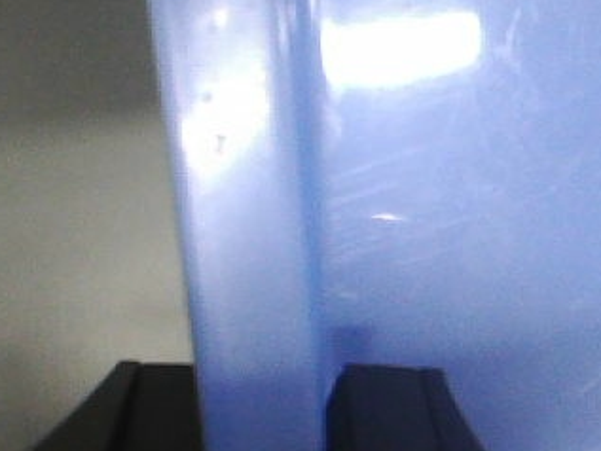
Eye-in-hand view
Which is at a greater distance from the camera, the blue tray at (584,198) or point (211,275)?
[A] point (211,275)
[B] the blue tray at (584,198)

[B]

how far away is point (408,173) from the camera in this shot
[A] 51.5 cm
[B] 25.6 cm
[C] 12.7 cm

[C]

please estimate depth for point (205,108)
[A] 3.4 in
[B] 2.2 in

[A]

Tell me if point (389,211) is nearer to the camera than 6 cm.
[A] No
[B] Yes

[A]

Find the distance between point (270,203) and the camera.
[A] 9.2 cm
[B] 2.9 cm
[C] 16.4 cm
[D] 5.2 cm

[A]

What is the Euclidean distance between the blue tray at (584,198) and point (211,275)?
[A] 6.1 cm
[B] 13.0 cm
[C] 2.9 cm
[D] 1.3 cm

[A]

